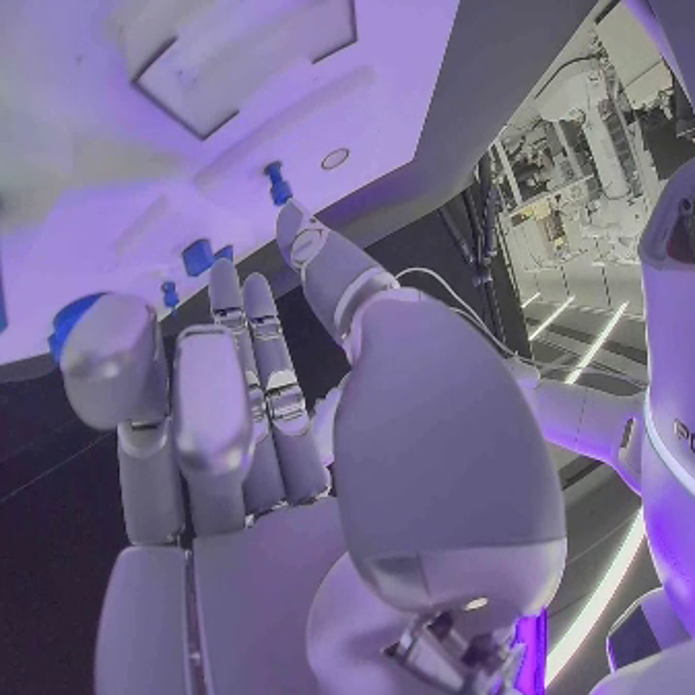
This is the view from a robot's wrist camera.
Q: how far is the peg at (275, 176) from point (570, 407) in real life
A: About 485 mm apart.
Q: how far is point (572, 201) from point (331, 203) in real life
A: About 3883 mm apart.
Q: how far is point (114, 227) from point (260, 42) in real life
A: About 121 mm apart.
